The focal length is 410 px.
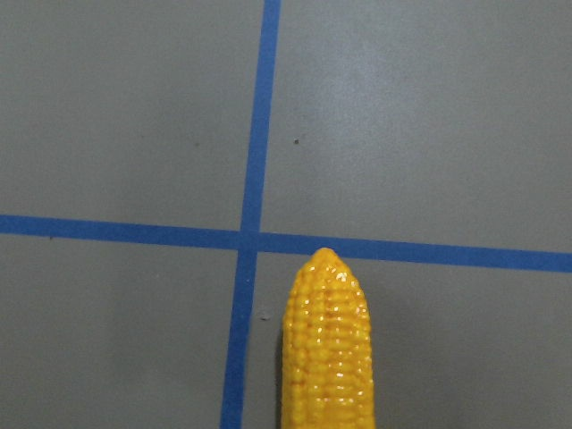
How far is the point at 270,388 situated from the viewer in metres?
0.19

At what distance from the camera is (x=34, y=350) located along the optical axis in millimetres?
200

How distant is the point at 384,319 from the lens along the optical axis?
0.20m

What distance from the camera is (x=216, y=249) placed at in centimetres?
21.1

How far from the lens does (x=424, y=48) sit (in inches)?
9.34

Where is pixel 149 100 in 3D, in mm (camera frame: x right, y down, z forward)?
(-77, -63, 232)

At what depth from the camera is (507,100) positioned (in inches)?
9.00

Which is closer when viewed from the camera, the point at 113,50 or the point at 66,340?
the point at 66,340

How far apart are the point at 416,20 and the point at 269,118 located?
0.348 feet

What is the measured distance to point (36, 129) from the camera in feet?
0.75

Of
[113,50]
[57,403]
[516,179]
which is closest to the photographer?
[57,403]

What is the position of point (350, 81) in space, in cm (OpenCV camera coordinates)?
(3.6, -7.4, 23.3)

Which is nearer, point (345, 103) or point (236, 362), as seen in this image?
point (236, 362)

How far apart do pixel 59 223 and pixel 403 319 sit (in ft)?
0.60

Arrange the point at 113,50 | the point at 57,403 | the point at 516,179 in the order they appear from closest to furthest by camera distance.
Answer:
1. the point at 57,403
2. the point at 516,179
3. the point at 113,50

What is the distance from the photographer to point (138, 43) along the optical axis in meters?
0.24

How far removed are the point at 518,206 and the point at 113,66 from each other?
23.6cm

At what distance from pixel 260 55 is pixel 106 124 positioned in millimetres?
95

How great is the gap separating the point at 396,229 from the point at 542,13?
0.526ft

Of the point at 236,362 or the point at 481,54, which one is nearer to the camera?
the point at 236,362

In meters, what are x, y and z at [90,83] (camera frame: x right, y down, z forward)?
(-0.111, -0.074, 0.235)

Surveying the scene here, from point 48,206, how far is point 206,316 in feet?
0.34

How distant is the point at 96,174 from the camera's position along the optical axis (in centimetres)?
22.2
